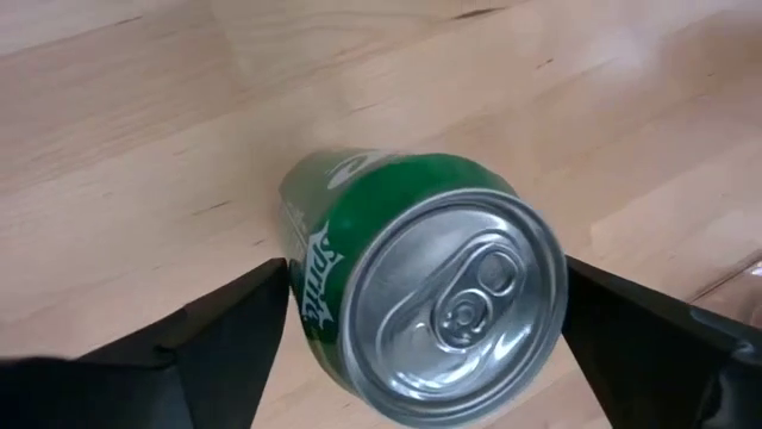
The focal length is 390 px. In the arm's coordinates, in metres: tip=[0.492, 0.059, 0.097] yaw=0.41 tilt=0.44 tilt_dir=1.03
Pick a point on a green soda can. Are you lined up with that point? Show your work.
Green soda can: at (405, 286)
Going straight down, the gripper lands at: (414, 280)
Offset right in the picture ≈ -0.011 m
Offset up in the picture ≈ 0.004 m
Picture right, in the arm's axes = (cos(yaw), sin(yaw)) = (cos(0.41), sin(0.41)) = (0.917, 0.399)
Picture up, in the arm's axes = (-sin(yaw), cos(yaw)) = (-0.399, 0.917)
Move = offset right · picture right + offset up · picture up = -0.011 · (0.917, 0.399) + 0.004 · (-0.399, 0.917) = (-0.012, -0.001) m
New position = tip + move = (0.492, 0.059) + (-0.012, -0.001) = (0.480, 0.058) m
Distance to move = √((-0.012)² + (-0.001)²) = 0.012 m
Lined up (within 0.02 m)? 0.012 < 0.02, so yes
